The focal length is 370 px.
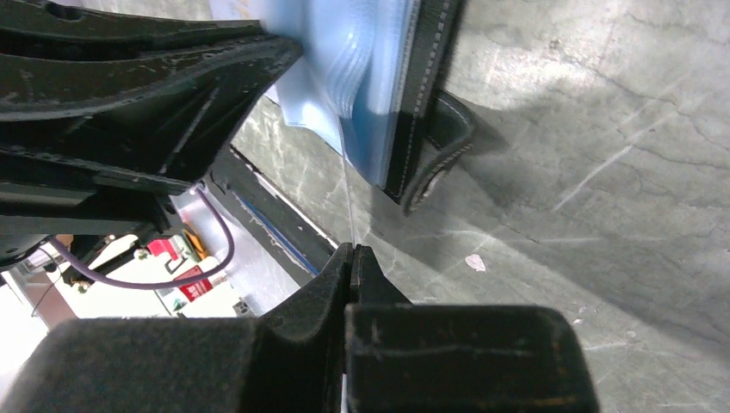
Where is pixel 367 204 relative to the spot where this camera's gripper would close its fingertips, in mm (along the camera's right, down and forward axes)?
(3, -19, 56)

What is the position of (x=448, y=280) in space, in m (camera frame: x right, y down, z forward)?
(0.038, 0.037, 0.182)

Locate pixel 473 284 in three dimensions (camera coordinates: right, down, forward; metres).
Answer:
(0.046, 0.036, 0.168)

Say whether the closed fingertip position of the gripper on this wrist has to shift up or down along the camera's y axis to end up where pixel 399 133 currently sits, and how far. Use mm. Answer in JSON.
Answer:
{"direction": "up", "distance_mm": 46}

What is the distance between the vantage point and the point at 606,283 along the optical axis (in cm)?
11.7

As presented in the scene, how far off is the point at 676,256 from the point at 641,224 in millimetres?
12

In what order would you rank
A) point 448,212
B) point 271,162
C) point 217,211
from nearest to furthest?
point 448,212
point 271,162
point 217,211

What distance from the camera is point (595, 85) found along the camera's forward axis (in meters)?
0.09

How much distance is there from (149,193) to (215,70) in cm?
6.1

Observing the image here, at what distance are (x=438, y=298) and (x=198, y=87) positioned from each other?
0.15m

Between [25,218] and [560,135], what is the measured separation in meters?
0.16

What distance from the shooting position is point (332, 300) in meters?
0.09

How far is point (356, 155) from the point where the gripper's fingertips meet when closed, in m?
0.04

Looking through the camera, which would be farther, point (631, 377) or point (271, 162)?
point (271, 162)

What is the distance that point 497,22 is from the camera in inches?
4.04

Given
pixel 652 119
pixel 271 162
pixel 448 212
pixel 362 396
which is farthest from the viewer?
pixel 271 162

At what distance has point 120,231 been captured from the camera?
0.479 feet

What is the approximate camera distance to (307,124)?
18.6 centimetres

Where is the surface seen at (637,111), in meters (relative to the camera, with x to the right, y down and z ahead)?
(0.063, -0.022, 0.088)

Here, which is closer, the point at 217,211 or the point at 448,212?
the point at 448,212

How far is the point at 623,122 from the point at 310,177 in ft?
0.60

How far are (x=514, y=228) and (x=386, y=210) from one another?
0.07m

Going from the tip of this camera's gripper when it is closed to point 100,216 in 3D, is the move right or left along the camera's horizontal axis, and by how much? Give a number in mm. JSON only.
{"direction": "left", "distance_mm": 94}

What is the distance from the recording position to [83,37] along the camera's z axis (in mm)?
116

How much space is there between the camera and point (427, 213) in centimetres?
16.8

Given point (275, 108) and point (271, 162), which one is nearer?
point (275, 108)

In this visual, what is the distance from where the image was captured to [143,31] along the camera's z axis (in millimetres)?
128
